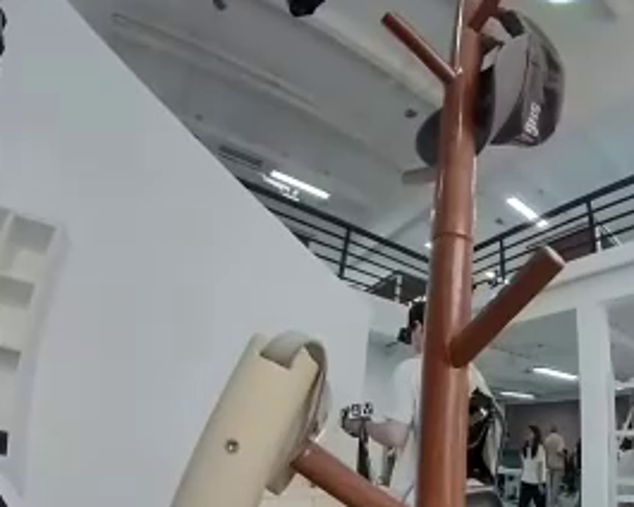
Is pixel (x=494, y=15) nearer than 0.7 metres to the camera or not? Write 1 for yes and 0 for no.
1
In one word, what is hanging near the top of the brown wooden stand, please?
Cap
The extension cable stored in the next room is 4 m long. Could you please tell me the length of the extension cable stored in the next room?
4 m
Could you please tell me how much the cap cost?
Can't tell from the photo.
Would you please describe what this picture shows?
A brown wooden coat stand with a dark cap hanging on it stands in a large white indoor space, with a cream-coloured object in front, people in the background and a railed upper level.
